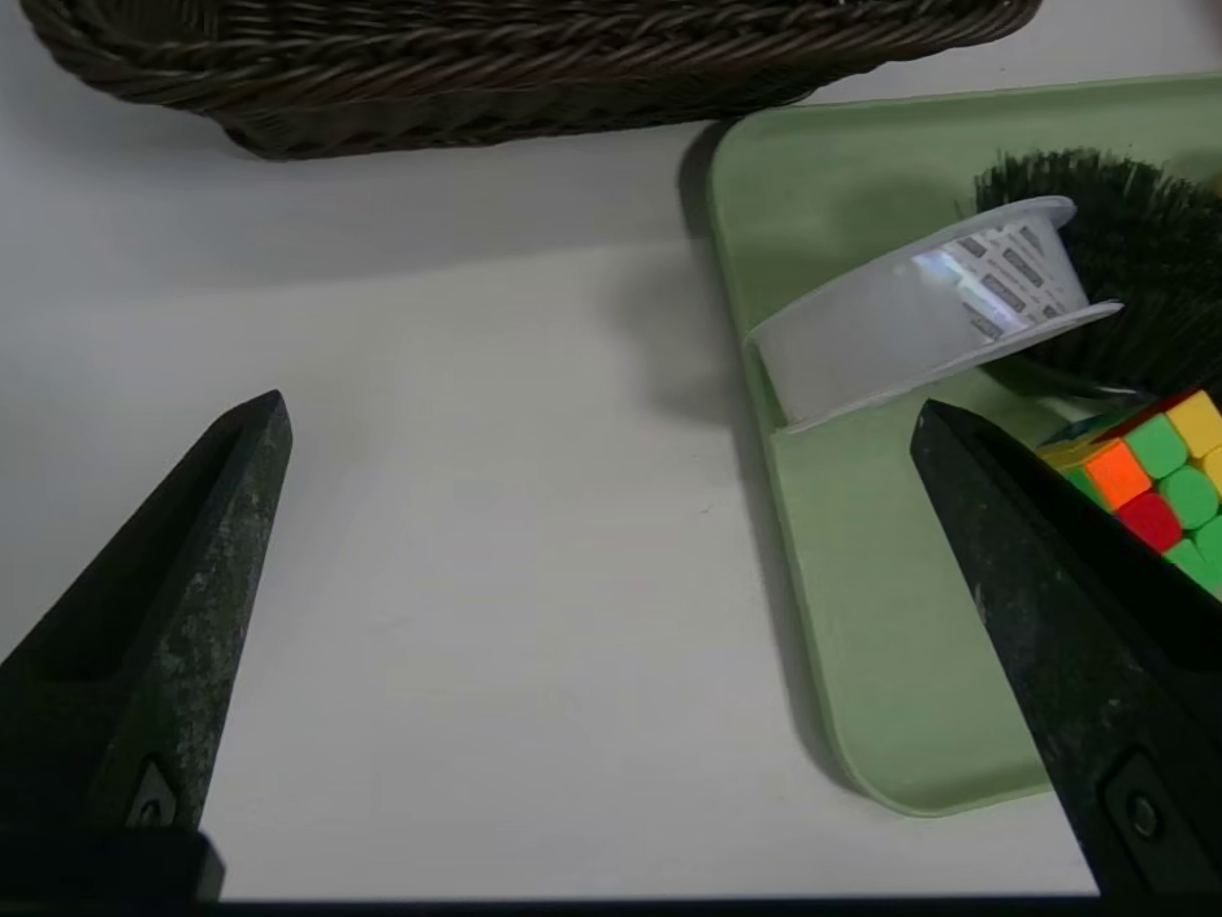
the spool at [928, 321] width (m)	0.037
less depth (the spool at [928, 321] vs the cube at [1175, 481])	spool
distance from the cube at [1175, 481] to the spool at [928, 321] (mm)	118
